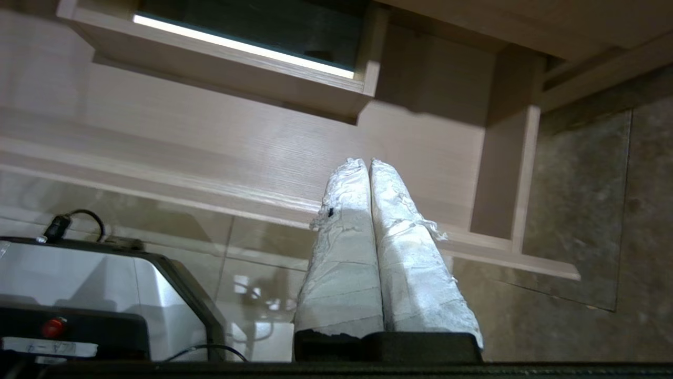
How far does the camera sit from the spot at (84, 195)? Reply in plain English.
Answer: It's 27.3 in away.
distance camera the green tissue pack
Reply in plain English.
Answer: I can't answer that: there isn't a green tissue pack in the photo.
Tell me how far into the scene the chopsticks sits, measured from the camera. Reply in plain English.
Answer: I can't find the chopsticks in this picture.
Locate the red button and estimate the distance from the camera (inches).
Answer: (52, 326), 18.8 in
